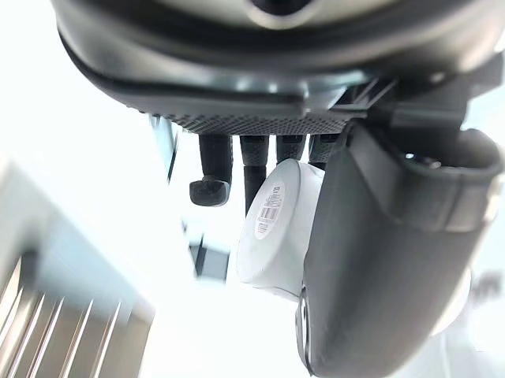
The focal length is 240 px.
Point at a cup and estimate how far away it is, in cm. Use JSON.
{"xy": [276, 228], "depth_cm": 9.2}
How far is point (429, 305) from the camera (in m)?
0.054
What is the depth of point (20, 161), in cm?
11.6
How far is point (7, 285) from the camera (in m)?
0.144
